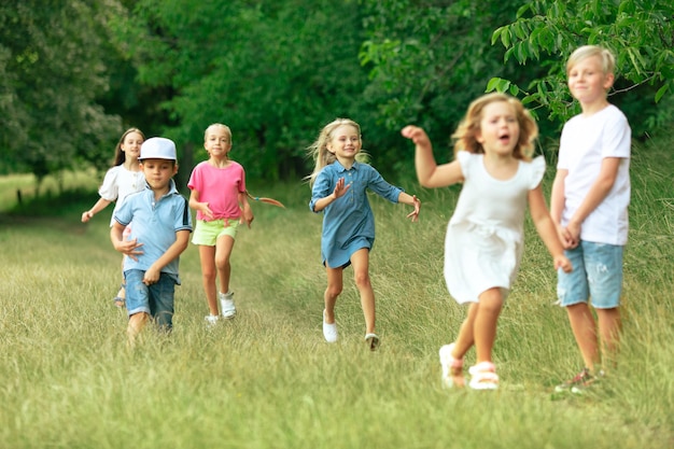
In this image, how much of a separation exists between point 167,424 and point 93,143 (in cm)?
5001

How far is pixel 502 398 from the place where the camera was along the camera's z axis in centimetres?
911

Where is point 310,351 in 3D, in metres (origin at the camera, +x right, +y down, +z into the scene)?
(-0.16, 0.79, 11.59)

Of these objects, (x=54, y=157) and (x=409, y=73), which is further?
(x=54, y=157)

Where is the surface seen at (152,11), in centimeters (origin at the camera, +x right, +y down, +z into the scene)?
(-476, -550, 4811)

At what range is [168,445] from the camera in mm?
8417

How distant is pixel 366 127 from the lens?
127 ft

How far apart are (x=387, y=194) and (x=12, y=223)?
4051 centimetres

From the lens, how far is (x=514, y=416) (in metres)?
8.34

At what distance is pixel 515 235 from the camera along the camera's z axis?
10.2 metres

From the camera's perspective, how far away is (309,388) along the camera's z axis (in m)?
9.68

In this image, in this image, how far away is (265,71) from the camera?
42.2m

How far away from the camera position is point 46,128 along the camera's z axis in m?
50.6

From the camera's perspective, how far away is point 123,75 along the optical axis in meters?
65.7

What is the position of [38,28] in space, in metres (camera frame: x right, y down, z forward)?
(-7.42, -4.86, 46.32)

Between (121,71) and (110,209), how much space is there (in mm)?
5494

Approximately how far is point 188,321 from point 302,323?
2837 millimetres

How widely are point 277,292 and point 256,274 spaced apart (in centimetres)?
316

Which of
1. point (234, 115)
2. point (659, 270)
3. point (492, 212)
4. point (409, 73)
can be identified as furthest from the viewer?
point (234, 115)

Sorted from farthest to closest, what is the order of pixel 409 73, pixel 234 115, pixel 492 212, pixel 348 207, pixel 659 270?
pixel 234 115 > pixel 409 73 > pixel 348 207 > pixel 659 270 > pixel 492 212

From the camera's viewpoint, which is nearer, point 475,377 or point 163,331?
point 475,377

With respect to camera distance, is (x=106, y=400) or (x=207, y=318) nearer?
(x=106, y=400)

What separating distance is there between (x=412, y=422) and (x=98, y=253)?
27335 mm
